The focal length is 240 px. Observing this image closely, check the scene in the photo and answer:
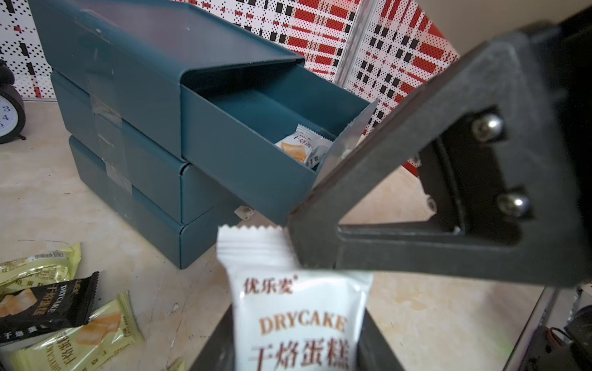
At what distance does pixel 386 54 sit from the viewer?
2.428 ft

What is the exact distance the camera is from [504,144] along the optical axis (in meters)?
0.063

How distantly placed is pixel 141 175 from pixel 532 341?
561 millimetres

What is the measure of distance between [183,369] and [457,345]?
1.100 ft

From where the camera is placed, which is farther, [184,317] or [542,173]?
[184,317]

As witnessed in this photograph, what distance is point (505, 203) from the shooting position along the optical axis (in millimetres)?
68

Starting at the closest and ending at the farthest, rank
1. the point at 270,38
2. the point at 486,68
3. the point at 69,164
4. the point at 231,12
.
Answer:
the point at 486,68 < the point at 69,164 < the point at 231,12 < the point at 270,38

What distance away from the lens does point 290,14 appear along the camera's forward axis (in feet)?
2.184

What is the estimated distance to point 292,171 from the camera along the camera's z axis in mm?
152

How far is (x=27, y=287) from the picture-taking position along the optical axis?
0.228 metres

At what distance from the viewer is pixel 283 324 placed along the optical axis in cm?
7.0

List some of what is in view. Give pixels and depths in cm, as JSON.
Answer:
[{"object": "open top drawer", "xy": [237, 157], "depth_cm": 17.0}, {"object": "packet", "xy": [297, 299], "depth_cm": 7.2}]

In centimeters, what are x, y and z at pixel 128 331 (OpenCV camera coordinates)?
(-15.3, 12.4, 22.3)

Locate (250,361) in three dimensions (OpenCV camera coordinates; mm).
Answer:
(-13, 45, 68)

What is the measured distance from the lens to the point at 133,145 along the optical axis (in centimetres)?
22.6

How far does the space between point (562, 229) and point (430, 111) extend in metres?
0.043

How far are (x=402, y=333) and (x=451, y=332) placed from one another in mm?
81

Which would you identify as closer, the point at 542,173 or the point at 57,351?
the point at 542,173
